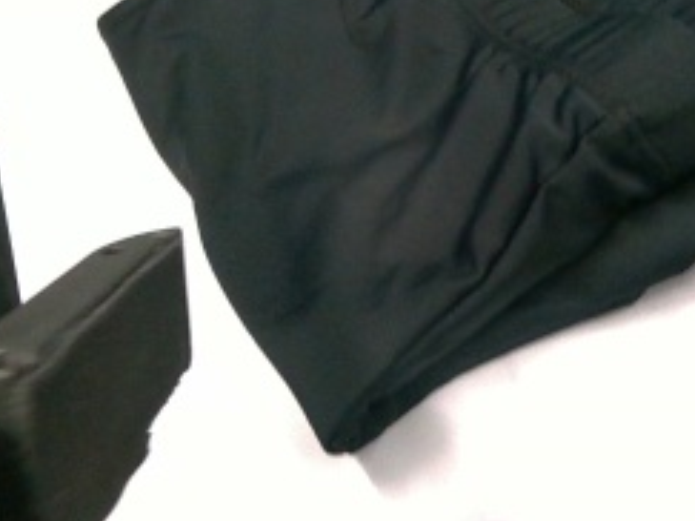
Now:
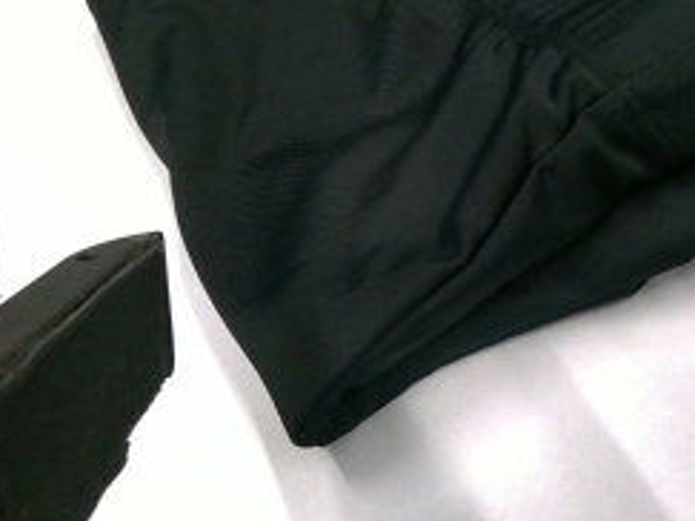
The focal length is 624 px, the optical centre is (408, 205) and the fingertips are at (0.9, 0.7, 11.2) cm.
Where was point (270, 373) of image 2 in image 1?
[301, 388]
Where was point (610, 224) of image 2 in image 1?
[613, 239]
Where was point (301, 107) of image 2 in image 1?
[314, 130]
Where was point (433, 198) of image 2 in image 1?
[447, 219]
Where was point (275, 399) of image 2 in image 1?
[307, 412]
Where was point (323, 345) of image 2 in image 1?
[351, 361]
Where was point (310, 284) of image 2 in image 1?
[334, 303]
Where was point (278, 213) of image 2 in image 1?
[299, 234]
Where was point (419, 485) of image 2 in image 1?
[442, 485]
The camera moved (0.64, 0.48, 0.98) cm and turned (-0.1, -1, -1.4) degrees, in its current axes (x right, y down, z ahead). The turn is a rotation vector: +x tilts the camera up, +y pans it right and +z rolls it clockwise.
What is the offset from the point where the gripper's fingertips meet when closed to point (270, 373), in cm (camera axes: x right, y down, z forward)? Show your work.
Same point in image 1: (301, 388)
Lens distortion: small
Corrected for the turn = (301, 388) rotated by (0.1, 1, 1.4) degrees = (308, 384)
Parallax in x = 308 − 270 = 38 px
Pixels from centre = 308 − 408 = -100 px
Depth = (focal length × move right − pixels from centre × move ahead) / parallax = (624 × 0.64 − (-100) × 0.98) / 38 = (399.36 − (-98)) / 38 = 497.36 / 38 = 13.1 cm
Right of the camera = (x − centre x) × depth / focal length = (270 − 408) × 13.1 / 624 = -2.9 cm
Down from the camera = (y − centre y) × depth / focal length = (373 − 205) × 13.1 / 624 = 3.5 cm
Offset = (right, down, depth) − fingertips = (-2.9, 3.5, 13.1) − (0.9, 0.7, 11.2) = (-3.8, 2.8, 1.9) cm
Between the fingers? no
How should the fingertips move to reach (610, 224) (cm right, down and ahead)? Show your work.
Same point in image 1: (613, 239)
Lens distortion: small
Corrected for the turn = (613, 239) rotated by (0.1, 1, 1.4) degrees = (624, 243)
Parallax in y = 243 − 224 = 19 px
Pixels from centre = 243 − 205 = 38 px
Depth = (focal length × move down − pixels from centre × move ahead) / parallax = (624 × 0.48 − 38 × 0.98) / 19 = (299.52 − 37.24) / 19 = 262.28 / 19 = 13.8 cm
Right of the camera = (x − centre x) × depth / focal length = (610 − 408) × 13.8 / 624 = 4.5 cm
Down from the camera = (y − centre y) × depth / focal length = (224 − 205) × 13.8 / 624 = 0.4 cm
Offset = (right, down, depth) − fingertips = (4.5, 0.4, 13.8) − (0.9, 0.7, 11.2) = (3.6, -0.3, 2.6) cm
Between the fingers? no
